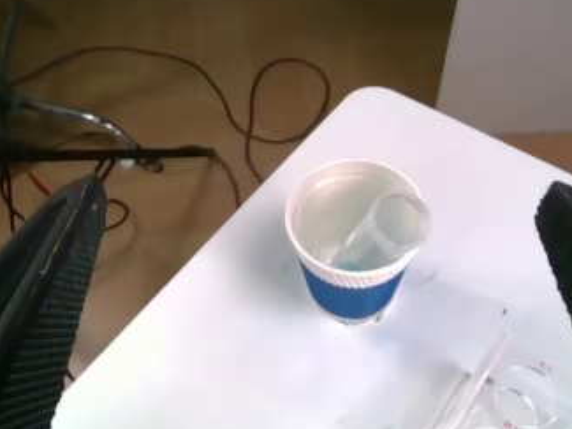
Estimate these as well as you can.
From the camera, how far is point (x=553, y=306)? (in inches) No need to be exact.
The camera is 15 in from point (x=553, y=306).
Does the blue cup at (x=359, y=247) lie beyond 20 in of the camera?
Nope
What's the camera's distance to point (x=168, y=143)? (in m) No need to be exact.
Close to 1.49 m.
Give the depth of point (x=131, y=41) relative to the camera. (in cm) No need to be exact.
Somewhere near 172 cm.
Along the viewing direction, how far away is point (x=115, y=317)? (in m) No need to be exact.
The depth is 1.21 m.
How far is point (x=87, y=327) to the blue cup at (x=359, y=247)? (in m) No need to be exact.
~1.02 m
